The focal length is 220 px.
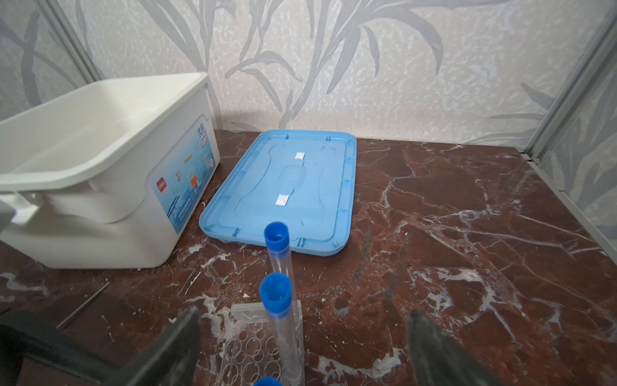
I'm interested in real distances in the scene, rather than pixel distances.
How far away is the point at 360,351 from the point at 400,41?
0.525 m

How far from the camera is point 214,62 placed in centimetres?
57.3

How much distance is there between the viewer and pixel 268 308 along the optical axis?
11.0 centimetres

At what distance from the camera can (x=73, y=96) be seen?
384mm

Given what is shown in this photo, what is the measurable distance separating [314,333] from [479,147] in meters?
0.511

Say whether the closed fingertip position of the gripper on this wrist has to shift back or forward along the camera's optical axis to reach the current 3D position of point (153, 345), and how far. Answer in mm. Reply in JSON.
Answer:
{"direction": "back", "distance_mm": 21}

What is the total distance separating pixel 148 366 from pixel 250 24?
60.6 cm

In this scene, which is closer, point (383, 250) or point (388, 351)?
point (388, 351)

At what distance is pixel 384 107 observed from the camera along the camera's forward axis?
53.4 centimetres

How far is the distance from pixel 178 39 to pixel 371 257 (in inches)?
26.35

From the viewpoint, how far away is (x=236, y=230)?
1.138ft

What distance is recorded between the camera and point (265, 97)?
1.949 feet

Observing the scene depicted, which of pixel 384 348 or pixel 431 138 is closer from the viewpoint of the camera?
pixel 384 348

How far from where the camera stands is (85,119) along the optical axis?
39.9 cm

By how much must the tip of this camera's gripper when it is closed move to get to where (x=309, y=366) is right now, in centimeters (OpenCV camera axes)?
(1.0, 11.3, 12.7)

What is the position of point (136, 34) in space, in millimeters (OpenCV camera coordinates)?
(-436, -399, 577)

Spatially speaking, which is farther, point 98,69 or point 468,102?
point 98,69

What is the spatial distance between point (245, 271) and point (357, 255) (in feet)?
0.519

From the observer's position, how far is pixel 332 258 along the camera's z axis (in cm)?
30.9

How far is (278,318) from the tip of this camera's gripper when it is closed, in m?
0.026

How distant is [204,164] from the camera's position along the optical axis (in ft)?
1.387

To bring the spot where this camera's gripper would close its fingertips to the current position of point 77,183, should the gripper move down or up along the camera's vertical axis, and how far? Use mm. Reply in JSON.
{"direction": "up", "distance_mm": 60}

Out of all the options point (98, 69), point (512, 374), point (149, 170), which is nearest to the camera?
point (512, 374)

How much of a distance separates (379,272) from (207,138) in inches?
15.08

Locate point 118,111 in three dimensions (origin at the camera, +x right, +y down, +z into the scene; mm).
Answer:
(-382, -164, 456)

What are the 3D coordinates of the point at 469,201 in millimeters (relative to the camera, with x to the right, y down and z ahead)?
(289, 11, 370)

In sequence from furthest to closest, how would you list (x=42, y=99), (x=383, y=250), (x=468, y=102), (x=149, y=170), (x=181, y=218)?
(x=42, y=99)
(x=468, y=102)
(x=181, y=218)
(x=383, y=250)
(x=149, y=170)
